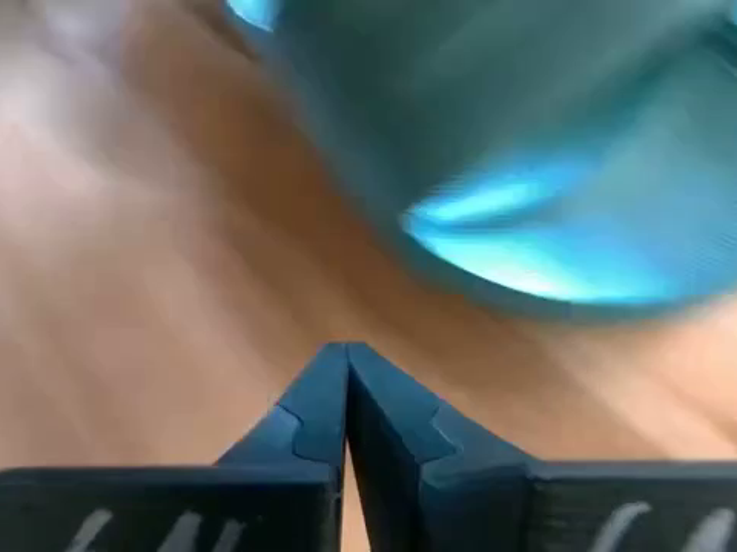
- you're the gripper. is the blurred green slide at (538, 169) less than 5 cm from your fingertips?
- no
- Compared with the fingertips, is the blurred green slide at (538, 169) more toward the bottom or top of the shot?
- top
